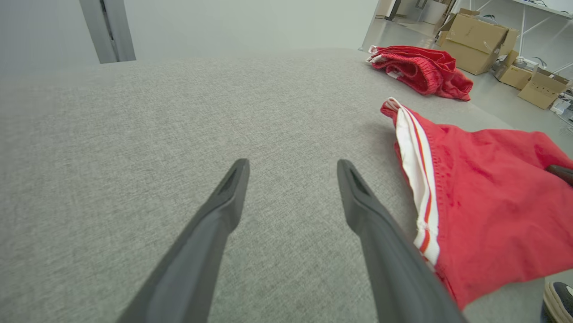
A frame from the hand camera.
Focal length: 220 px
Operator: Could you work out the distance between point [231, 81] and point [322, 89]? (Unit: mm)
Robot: 119 mm
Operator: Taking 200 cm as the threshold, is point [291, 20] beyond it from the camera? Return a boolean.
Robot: false
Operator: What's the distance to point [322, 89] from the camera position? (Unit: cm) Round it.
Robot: 29 cm
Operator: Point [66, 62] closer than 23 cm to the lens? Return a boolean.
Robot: false
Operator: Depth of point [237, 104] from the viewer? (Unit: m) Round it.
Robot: 0.22 m
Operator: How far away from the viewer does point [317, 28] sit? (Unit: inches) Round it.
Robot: 32 in
